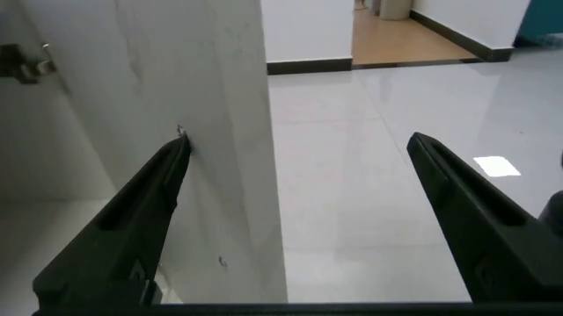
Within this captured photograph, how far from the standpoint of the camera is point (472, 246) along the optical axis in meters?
0.083

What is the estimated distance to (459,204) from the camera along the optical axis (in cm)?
8.7

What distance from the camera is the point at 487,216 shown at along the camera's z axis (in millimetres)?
77

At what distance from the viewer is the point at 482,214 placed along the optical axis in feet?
0.255

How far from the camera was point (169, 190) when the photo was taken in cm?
9.8

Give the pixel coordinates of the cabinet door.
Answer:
(220, 88)
